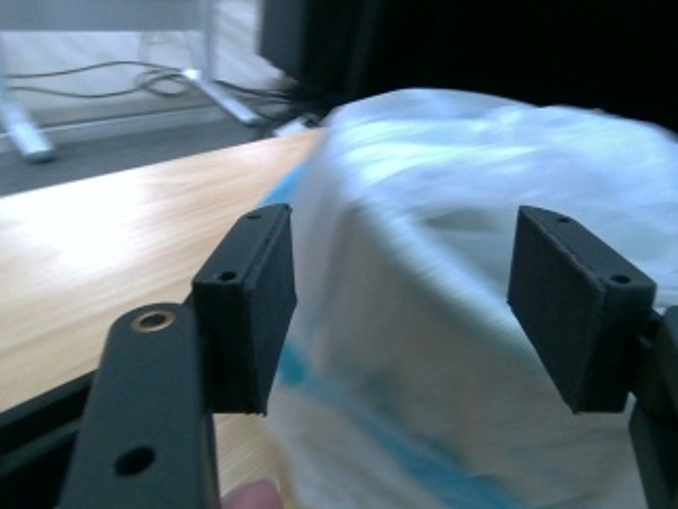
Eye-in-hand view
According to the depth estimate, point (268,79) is 2.30 m from the camera.
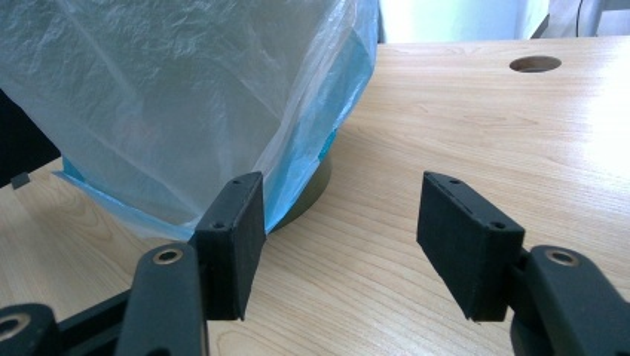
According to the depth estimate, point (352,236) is 0.23 m from the camera.
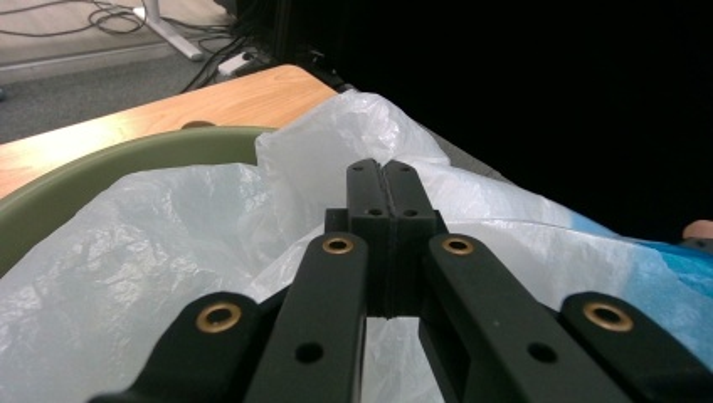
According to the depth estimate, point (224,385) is 0.05 m from the camera.
